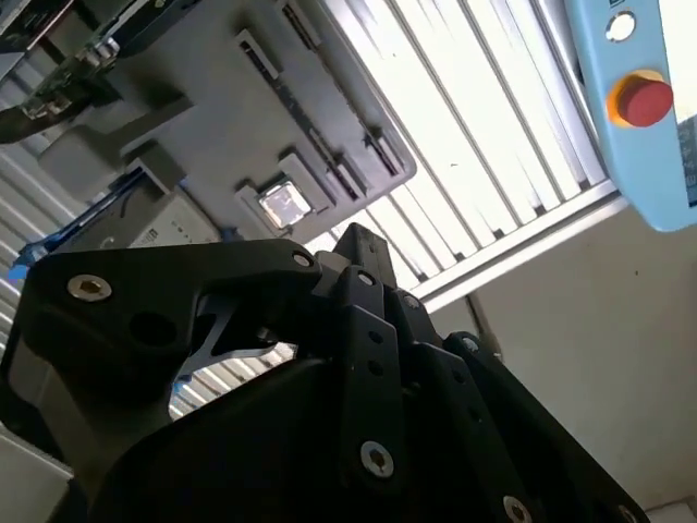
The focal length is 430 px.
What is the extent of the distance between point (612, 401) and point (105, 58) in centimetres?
179.4

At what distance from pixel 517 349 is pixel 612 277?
369 millimetres

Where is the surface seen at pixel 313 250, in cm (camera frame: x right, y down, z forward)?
(-3.2, -1.0, 39.7)

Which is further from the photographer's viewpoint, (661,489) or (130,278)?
(661,489)

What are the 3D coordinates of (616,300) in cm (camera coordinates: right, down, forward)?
(83.3, 12.2, 132.2)

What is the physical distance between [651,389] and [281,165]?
5.570 feet

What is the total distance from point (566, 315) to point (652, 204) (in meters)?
1.135

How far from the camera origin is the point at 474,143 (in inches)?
13.58

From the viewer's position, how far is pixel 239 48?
286 millimetres

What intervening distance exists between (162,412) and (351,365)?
3.3 centimetres

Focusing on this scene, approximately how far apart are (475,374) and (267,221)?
28.6 centimetres

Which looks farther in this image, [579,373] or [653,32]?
[579,373]

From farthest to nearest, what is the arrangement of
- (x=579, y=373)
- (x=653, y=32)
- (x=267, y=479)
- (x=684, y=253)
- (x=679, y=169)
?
(x=579, y=373), (x=684, y=253), (x=679, y=169), (x=653, y=32), (x=267, y=479)

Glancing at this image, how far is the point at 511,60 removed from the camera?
31.3 cm

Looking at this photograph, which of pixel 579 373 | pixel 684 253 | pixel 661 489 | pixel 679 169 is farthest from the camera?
pixel 661 489

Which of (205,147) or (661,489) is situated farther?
(661,489)

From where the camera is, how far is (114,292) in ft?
0.241

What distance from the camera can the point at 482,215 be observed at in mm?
378

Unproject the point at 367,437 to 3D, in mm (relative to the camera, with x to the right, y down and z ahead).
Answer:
(3, 27, 66)

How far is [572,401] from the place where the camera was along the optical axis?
1543 mm

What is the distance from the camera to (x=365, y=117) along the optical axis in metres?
0.328

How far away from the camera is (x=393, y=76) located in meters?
0.320

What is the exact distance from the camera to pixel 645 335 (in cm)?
138.7
